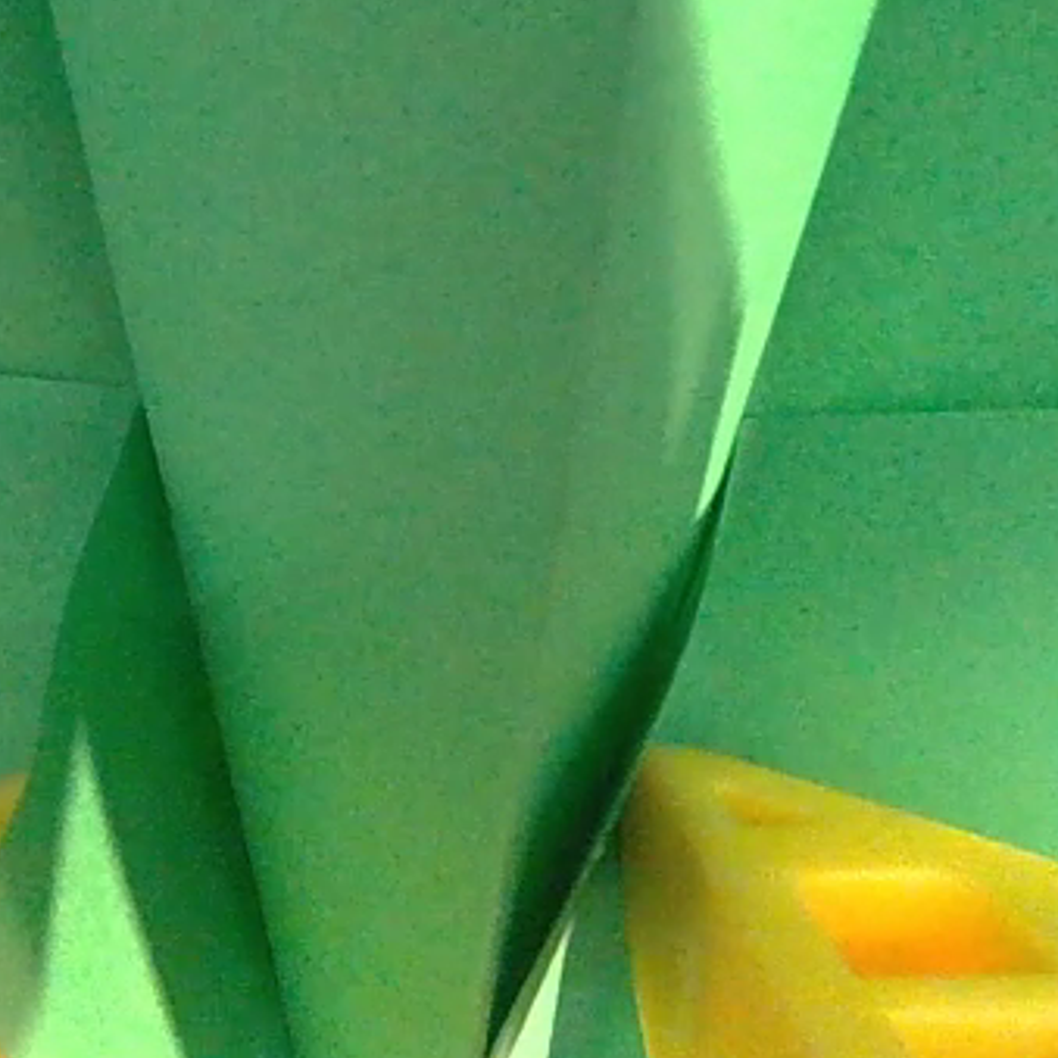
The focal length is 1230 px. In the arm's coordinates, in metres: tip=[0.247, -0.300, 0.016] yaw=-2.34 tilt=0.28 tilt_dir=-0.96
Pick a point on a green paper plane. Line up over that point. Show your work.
Green paper plane: pixel (382, 229)
Going straight down, the gripper lands at: (382, 818)
Offset right in the picture ≈ -0.001 m
Offset up in the picture ≈ 0.046 m
Picture right, in the arm's axes = (cos(yaw), sin(yaw)) = (cos(-2.34), sin(-2.34)) = (-0.696, -0.718)
Picture up, in the arm's axes = (-sin(yaw), cos(yaw)) = (0.718, -0.696)
Move = offset right · picture right + offset up · picture up = -0.001 · (-0.696, -0.718) + 0.046 · (0.718, -0.696) = (0.034, -0.031) m
New position = tip + move = (0.247, -0.300) + (0.034, -0.031) = (0.281, -0.331) m
Distance to move = √(0.034² + (-0.031)²) = 0.046 m
Lined up before the move (within 0.02 m)? 0.046 ≥ 0.02, so no
